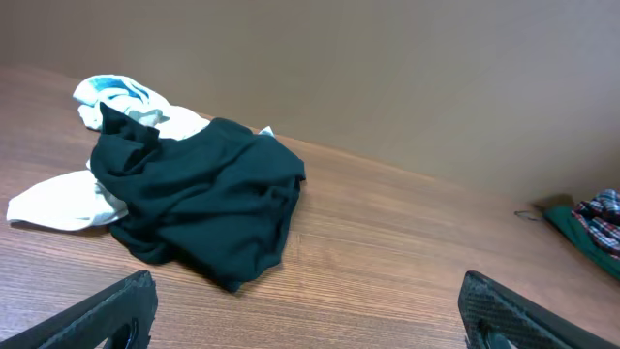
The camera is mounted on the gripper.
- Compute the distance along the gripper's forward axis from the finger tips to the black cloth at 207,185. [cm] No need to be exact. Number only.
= 21
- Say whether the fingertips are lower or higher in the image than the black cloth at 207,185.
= lower
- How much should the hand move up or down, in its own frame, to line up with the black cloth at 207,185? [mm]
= down by 79
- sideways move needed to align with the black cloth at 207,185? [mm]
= left by 105
